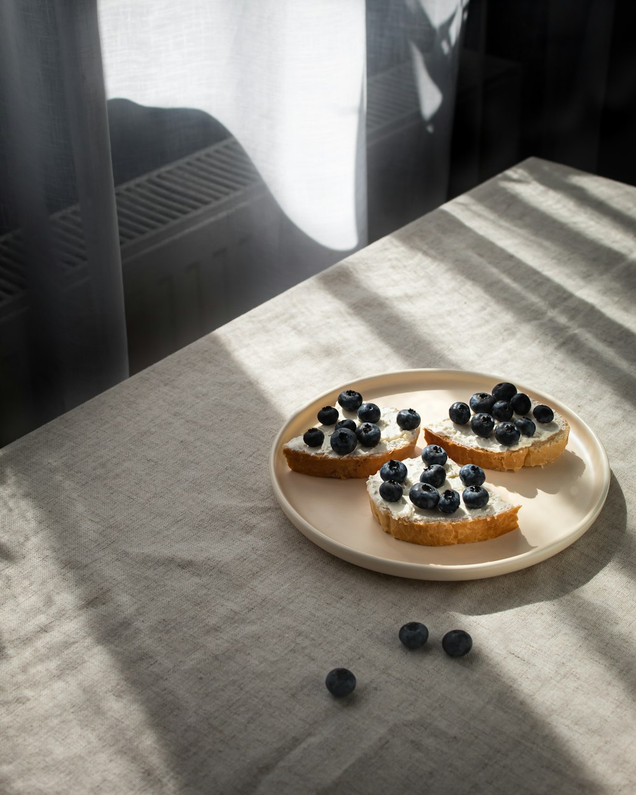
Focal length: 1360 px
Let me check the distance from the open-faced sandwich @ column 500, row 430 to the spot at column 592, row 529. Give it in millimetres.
84

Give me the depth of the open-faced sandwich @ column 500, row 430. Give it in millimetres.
863

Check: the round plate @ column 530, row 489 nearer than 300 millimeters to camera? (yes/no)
No

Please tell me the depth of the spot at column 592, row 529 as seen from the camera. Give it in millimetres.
839

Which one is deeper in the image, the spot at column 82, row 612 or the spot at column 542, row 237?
spot at column 542, row 237

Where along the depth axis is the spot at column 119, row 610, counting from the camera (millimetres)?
787

